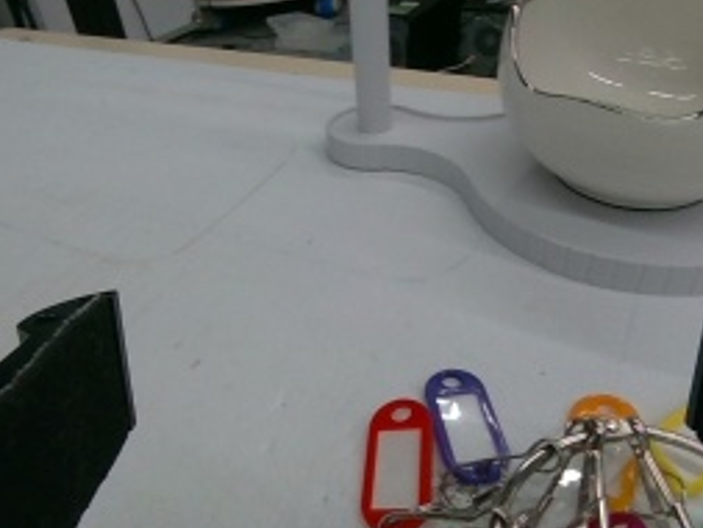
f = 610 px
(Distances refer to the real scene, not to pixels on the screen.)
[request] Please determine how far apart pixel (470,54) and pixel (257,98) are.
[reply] It's about 55 inches.
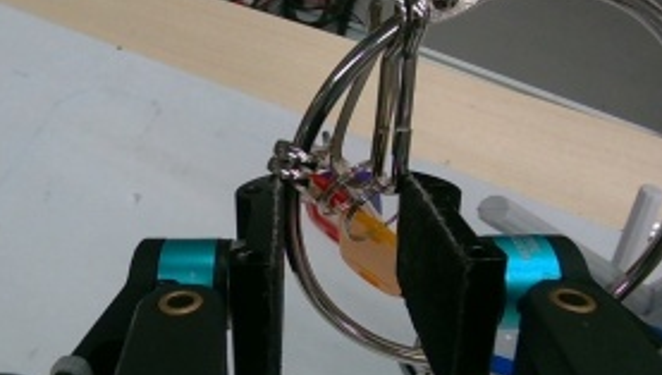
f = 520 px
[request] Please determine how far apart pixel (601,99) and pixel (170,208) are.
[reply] It's about 40 inches.
